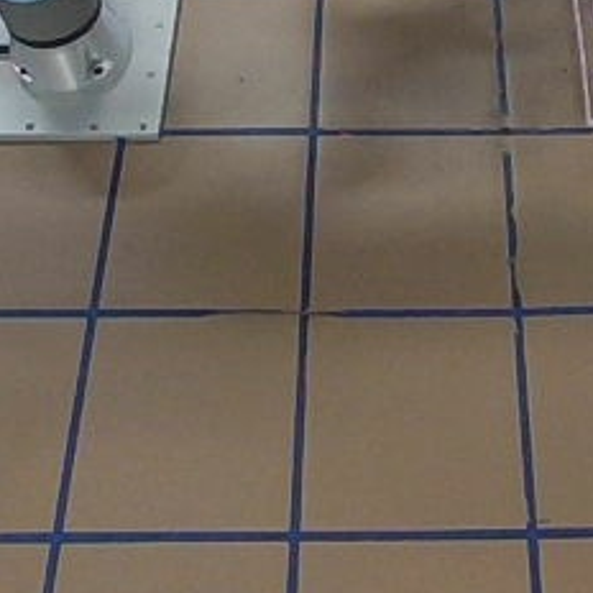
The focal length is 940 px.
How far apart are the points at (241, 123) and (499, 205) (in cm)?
34.1
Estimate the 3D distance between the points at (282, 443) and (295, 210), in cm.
27.6
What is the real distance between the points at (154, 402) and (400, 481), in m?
0.28
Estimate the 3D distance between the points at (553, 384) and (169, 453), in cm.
41.3
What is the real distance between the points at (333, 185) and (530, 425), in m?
0.36
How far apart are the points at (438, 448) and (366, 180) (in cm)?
33.3
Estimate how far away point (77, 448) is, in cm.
98.7
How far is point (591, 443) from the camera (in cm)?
98.7
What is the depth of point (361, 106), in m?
1.20
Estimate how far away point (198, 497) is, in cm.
96.4
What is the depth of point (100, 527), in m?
0.95
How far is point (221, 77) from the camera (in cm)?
122.4
